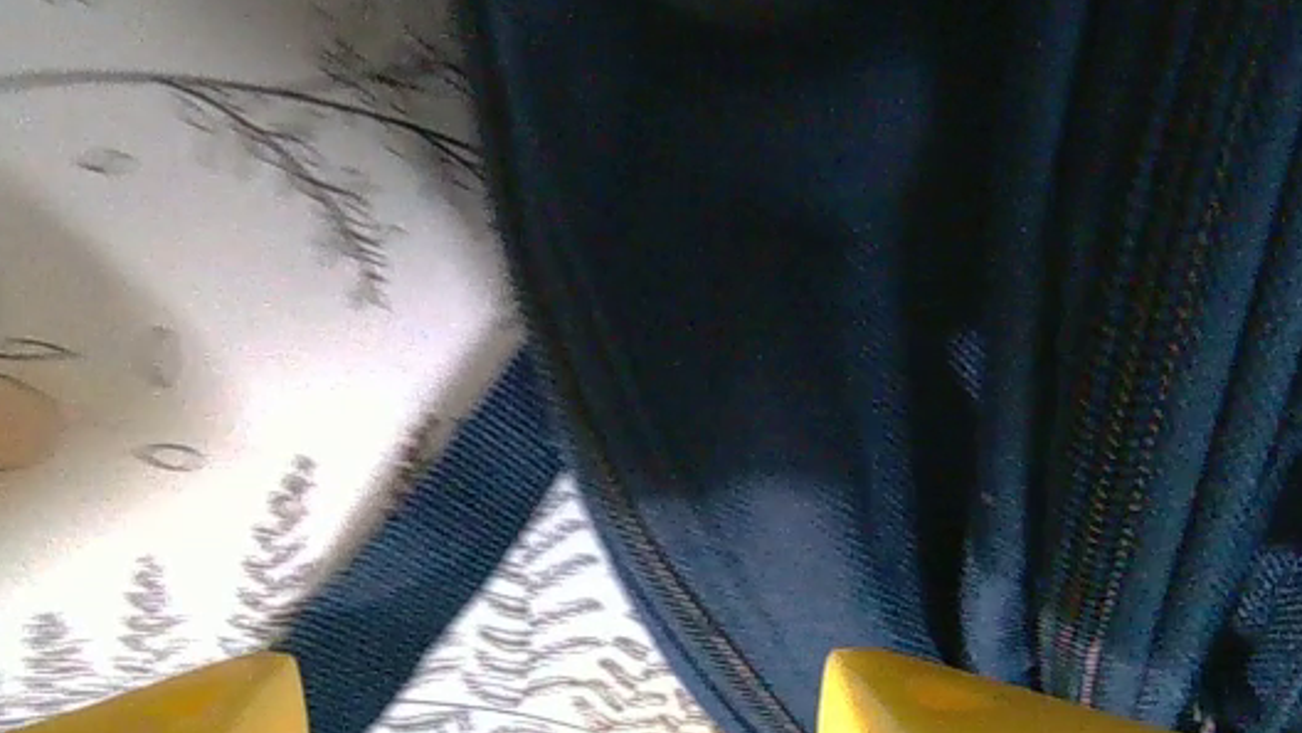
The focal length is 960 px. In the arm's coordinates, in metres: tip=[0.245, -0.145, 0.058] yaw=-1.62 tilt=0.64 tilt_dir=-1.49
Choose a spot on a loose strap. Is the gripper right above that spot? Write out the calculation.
Loose strap: pixel (395, 608)
Going straight down, the gripper lands at: (360, 505)
Offset right in the image: about 0.004 m
Offset up in the image: about -0.019 m
Image right, in the arm's axes = (cos(yaw), sin(yaw)) = (cos(-1.62), sin(-1.62)) = (-0.049, -0.999)
Image up, in the arm's axes = (-sin(yaw), cos(yaw)) = (0.999, -0.049)
Move = offset right * image right + offset up * image up = 0.004 * (-0.049, -0.999) + (-0.019) * (0.999, -0.049) = (-0.019, -0.003) m
Target = tip + move = (0.245, -0.145) + (-0.019, -0.003) = (0.226, -0.148) m
Distance to move = sqrt((-0.019)^2 + (-0.003)^2) = 0.019 m
Lined up (within 0.02 m)? 0.019 < 0.02, so yes
